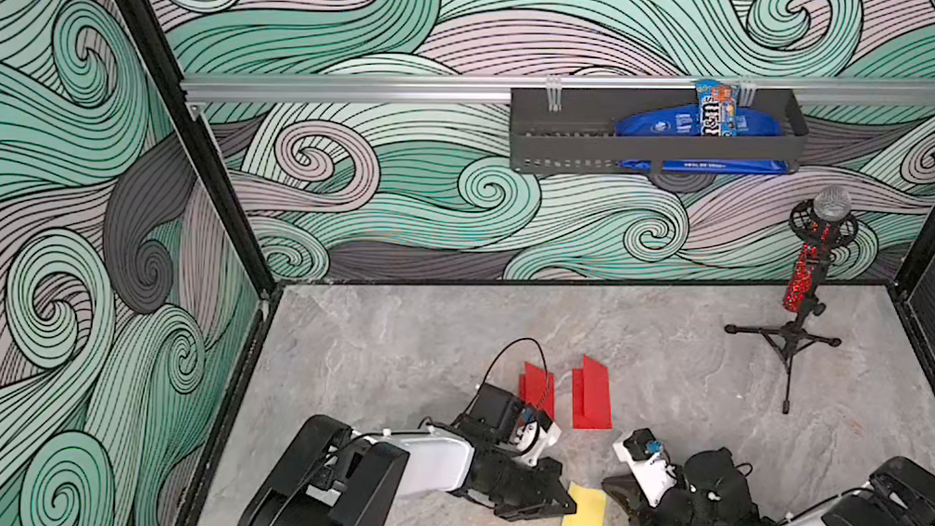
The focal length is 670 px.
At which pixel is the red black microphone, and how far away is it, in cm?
(826, 221), 97.5 cm
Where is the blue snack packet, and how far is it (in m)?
(716, 110), 0.917 m
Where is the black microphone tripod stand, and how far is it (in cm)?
(789, 339), 107.7 cm
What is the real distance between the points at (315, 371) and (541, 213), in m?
0.465
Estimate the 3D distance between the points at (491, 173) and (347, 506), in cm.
71.2
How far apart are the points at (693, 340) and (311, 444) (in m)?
0.752
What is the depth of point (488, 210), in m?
1.161
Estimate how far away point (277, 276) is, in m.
1.265
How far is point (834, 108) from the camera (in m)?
1.019
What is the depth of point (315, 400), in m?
1.073
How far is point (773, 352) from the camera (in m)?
1.123
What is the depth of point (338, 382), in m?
1.097
